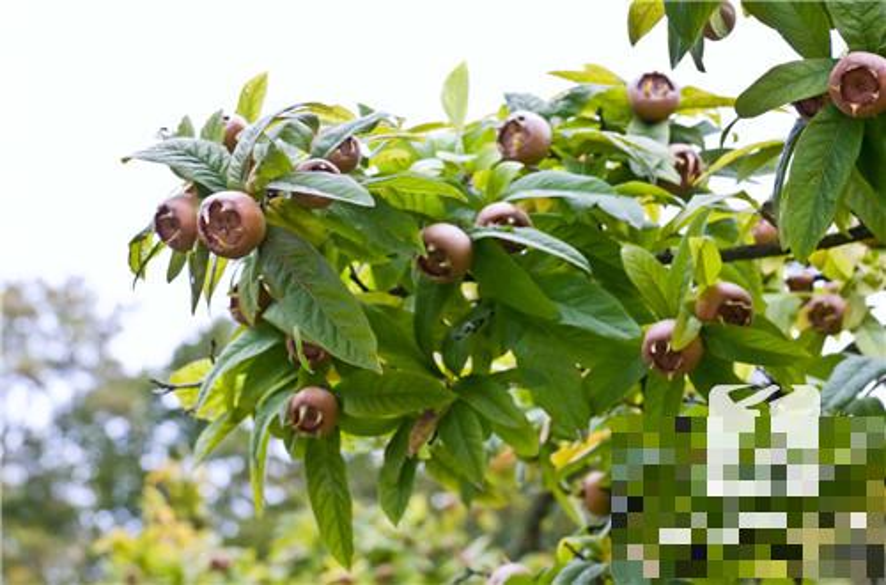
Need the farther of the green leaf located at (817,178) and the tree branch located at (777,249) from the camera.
tree branch
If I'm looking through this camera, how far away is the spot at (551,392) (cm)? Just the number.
119.8
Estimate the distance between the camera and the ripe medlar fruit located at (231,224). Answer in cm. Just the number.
107.8
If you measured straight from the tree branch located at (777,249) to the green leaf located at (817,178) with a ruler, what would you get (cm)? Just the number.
20.1
